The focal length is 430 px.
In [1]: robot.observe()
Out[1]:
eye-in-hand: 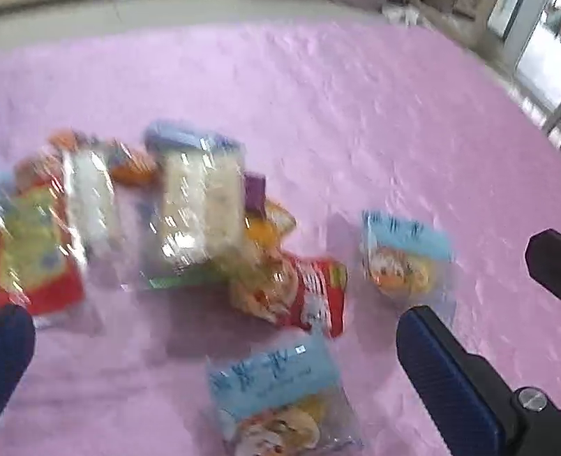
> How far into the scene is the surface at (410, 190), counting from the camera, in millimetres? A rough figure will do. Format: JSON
{"result_mm": 394}
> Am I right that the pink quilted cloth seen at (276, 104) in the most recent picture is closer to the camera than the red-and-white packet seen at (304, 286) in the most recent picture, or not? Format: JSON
{"result": false}
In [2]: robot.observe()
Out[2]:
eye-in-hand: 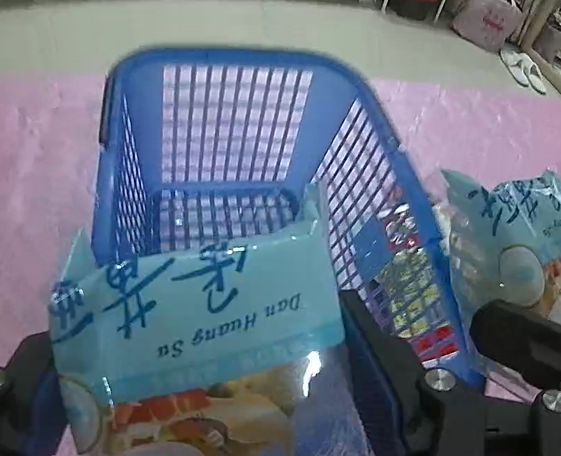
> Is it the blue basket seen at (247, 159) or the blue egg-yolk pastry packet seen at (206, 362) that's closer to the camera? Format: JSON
{"result": "blue egg-yolk pastry packet"}
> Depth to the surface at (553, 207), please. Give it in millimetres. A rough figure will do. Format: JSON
{"result_mm": 127}
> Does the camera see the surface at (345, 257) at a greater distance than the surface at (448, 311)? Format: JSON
{"result": true}
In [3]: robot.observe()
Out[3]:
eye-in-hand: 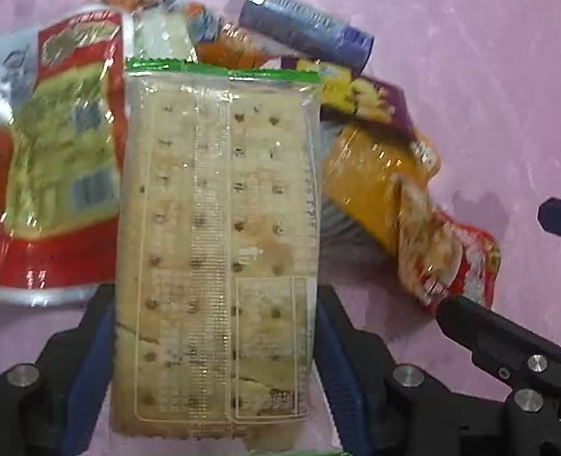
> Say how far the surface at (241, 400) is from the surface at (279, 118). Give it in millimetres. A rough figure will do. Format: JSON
{"result_mm": 82}
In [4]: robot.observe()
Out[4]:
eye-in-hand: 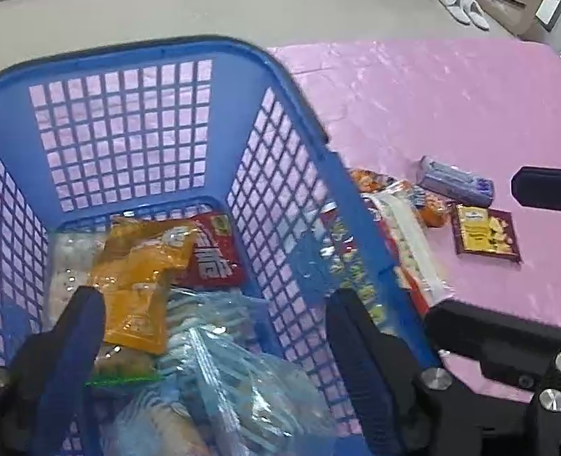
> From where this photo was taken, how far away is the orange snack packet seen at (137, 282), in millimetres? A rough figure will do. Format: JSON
{"result_mm": 226}
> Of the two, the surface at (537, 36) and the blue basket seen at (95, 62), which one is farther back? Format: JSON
{"result": "surface at (537, 36)"}
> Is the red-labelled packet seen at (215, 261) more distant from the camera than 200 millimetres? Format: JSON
{"result": true}
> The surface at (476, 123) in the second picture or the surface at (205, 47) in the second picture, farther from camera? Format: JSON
{"result": "surface at (476, 123) in the second picture"}
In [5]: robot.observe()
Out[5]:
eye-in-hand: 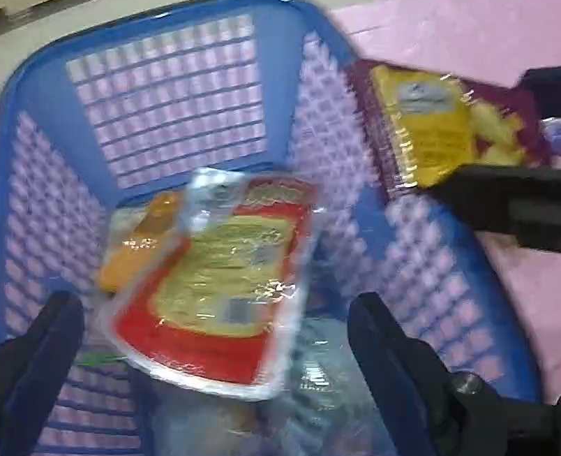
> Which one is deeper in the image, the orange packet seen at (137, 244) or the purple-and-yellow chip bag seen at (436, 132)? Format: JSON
{"result": "orange packet"}
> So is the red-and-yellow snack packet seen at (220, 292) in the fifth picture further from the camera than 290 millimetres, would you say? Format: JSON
{"result": false}
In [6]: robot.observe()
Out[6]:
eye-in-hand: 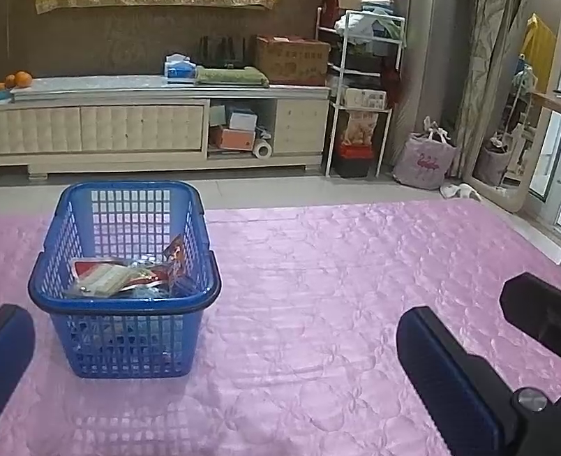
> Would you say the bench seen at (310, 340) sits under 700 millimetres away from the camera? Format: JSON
{"result": true}
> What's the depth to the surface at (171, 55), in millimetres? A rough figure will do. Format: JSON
{"result_mm": 1874}
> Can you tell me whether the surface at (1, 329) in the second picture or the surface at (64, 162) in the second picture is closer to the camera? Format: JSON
{"result": "surface at (1, 329) in the second picture"}
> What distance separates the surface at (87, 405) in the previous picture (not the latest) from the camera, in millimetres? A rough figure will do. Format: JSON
{"result_mm": 171}
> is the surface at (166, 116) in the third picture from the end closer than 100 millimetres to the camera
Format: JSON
{"result": false}
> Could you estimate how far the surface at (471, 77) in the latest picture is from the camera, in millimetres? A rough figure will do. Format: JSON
{"result_mm": 2030}
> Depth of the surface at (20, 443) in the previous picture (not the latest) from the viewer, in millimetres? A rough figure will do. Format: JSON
{"result_mm": 66}
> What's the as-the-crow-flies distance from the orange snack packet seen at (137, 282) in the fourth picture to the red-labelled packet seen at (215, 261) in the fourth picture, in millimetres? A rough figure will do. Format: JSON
{"result_mm": 74}
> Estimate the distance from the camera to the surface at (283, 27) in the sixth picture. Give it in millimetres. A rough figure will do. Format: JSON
{"result_mm": 2054}
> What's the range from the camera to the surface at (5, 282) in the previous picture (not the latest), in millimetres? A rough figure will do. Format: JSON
{"result_mm": 138}
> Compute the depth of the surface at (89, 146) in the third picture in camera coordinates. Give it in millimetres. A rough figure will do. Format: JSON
{"result_mm": 157}
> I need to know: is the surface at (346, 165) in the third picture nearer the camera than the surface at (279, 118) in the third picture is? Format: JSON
{"result": false}
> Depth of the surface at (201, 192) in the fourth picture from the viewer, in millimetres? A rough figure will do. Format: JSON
{"result_mm": 321}
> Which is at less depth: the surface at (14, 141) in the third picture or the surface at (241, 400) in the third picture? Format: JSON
{"result": "surface at (241, 400) in the third picture"}
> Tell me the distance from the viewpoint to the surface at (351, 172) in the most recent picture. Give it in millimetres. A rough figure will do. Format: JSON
{"result_mm": 2115}
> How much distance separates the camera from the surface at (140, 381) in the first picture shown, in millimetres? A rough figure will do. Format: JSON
{"result_mm": 241}
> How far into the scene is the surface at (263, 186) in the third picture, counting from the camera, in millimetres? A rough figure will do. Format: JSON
{"result_mm": 120}
